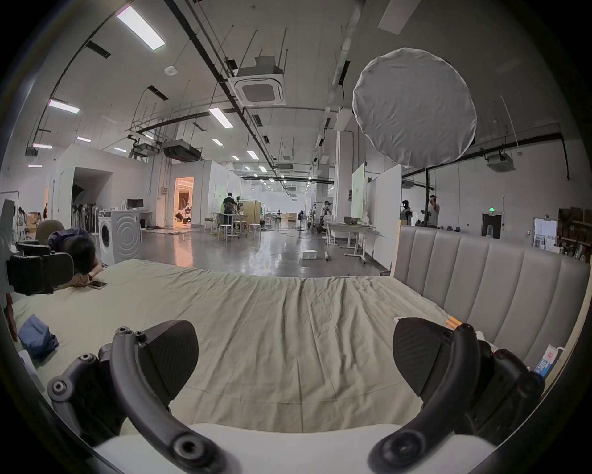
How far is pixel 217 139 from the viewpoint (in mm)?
6517

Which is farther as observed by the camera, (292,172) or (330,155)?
(292,172)

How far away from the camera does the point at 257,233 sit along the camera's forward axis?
638.1cm

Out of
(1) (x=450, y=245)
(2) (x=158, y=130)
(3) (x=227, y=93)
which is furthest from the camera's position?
(2) (x=158, y=130)

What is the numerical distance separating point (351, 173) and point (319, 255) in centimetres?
358.3

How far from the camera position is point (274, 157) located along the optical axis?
7783 millimetres

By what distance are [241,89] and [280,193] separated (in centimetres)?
496.3

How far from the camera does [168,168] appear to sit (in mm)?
6089

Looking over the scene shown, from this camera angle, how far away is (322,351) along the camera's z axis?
42.1 centimetres

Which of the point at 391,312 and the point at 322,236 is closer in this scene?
the point at 391,312

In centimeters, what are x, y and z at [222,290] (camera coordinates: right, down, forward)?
(-35.2, 25.4, 75.9)

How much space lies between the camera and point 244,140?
6.619m

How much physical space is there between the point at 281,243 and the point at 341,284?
4.057 m

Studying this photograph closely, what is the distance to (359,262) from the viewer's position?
3329 millimetres

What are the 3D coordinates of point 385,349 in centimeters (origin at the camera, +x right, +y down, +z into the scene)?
(26.4, 33.2, 40.5)

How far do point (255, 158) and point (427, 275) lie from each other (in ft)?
26.211

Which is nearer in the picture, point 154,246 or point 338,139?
point 154,246

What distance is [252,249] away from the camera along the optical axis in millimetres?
4104

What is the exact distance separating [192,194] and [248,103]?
196.23 inches

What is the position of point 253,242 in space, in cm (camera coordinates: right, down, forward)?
(-121.4, 15.3, 484.9)

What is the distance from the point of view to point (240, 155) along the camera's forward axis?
7.326 metres

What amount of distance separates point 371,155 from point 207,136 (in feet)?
22.692

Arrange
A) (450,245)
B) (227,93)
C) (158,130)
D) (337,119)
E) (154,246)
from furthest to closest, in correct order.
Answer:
(158,130) → (337,119) → (154,246) → (227,93) → (450,245)
